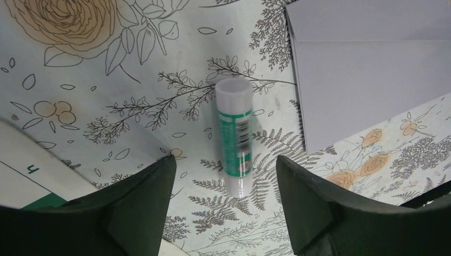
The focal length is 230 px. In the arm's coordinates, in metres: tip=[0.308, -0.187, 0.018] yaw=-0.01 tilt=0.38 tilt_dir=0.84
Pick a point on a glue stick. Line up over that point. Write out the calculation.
Glue stick: at (234, 88)
Where the gripper would land: (222, 158)
Error right in the picture: about 0.004 m
Error up in the picture: about 0.051 m
Picture right, in the arm's axes = (cos(yaw), sin(yaw)) = (cos(-0.01), sin(-0.01)) = (1.000, -0.010)
Picture up, in the arm's axes = (-sin(yaw), cos(yaw)) = (0.010, 1.000)
Move = error right * picture right + error up * picture up = 0.004 * (1.000, -0.010) + 0.051 * (0.010, 1.000) = (0.005, 0.051) m
New position = tip + move = (0.308, -0.187) + (0.005, 0.051) = (0.313, -0.136) m
Length of the move = sqrt(0.005^2 + 0.051^2) = 0.051 m
Lined up before the move (within 0.02 m)? 0.051 >= 0.02, so no
